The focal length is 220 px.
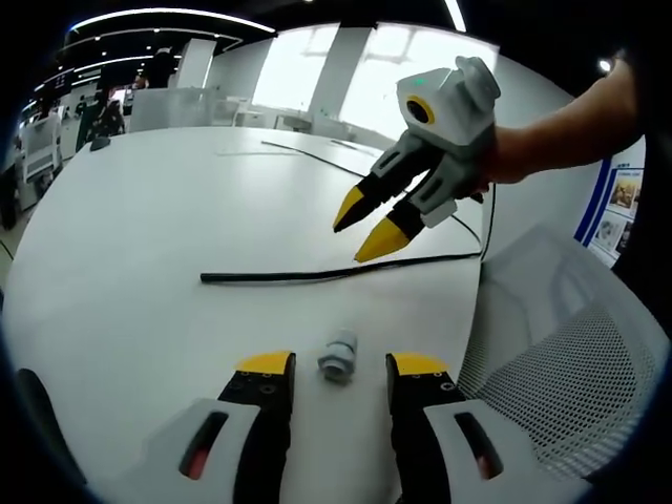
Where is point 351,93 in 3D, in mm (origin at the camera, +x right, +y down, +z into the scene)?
(163, -2365, 2660)

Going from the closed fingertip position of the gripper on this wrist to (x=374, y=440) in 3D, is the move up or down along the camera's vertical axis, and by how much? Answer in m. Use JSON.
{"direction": "down", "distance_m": 0.051}

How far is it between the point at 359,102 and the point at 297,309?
10.948 feet

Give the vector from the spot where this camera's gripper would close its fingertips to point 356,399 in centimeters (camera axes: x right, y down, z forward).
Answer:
(0.7, 3.2, 0.1)

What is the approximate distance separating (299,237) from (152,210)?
0.192m

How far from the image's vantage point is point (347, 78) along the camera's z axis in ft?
8.313

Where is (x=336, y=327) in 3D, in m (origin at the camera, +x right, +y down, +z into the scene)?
(-0.003, 0.055, 0.162)

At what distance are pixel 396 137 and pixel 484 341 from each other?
9.446 ft

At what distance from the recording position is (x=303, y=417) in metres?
0.098

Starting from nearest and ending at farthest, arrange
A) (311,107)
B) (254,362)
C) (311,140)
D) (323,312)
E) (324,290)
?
(254,362)
(323,312)
(324,290)
(311,140)
(311,107)

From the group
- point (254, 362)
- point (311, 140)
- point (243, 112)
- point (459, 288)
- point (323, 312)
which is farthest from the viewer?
point (243, 112)

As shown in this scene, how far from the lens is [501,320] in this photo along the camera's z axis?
0.726 ft

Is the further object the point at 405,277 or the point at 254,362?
the point at 405,277

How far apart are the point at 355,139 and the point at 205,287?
3.160 m

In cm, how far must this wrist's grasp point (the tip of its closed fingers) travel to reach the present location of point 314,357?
3.0

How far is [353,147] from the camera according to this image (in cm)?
134.7

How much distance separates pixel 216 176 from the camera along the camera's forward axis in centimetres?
32.3

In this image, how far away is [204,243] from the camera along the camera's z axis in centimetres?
18.6

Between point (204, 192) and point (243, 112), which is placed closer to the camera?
point (204, 192)

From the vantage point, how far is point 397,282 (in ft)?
0.773

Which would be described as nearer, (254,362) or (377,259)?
(254,362)

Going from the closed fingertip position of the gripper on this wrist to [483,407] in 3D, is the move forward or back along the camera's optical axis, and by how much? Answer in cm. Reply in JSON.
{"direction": "back", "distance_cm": 6.4}

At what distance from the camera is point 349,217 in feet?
0.713

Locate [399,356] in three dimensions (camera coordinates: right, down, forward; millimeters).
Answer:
(32, 55, 108)

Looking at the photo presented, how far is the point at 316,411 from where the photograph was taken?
4.08 inches

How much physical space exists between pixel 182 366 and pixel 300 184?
36.8cm
